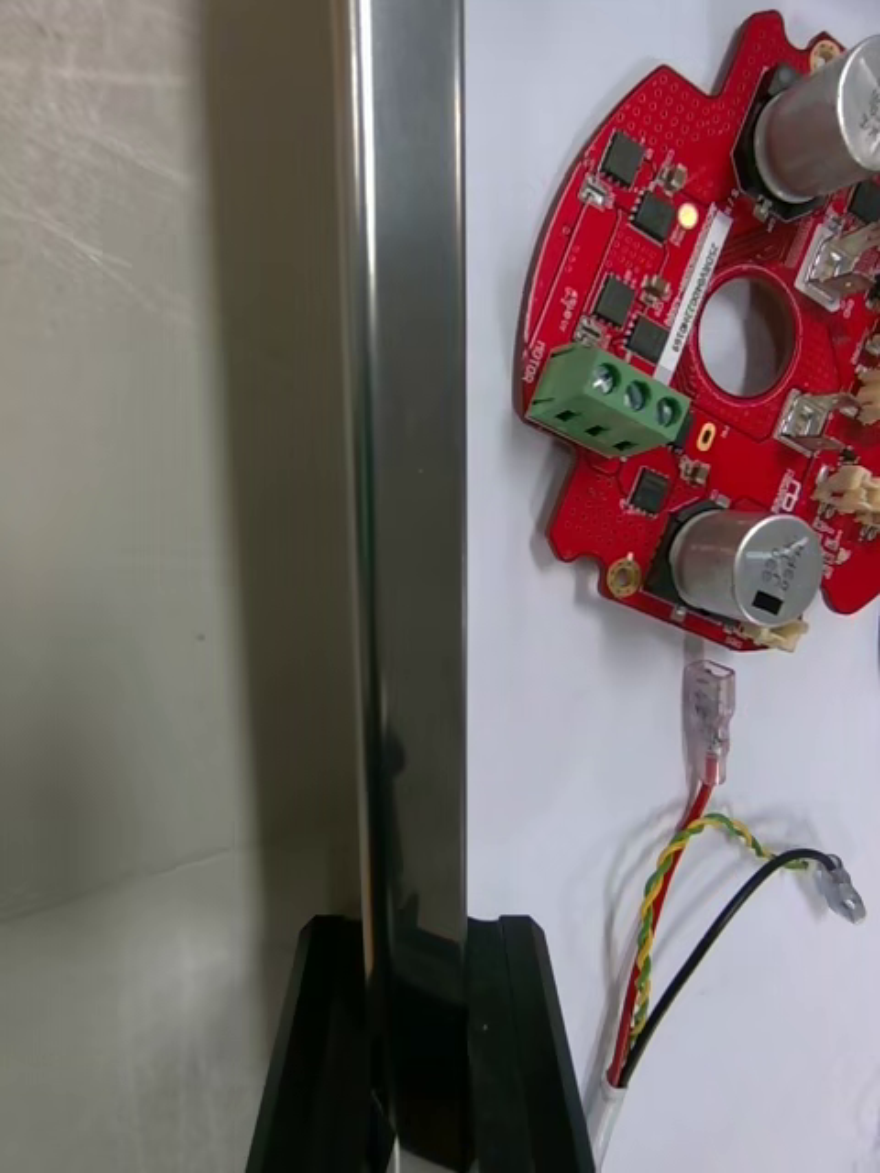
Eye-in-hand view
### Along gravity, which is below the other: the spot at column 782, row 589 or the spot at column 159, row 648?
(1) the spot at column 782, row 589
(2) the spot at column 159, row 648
2

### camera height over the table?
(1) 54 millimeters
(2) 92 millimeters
2

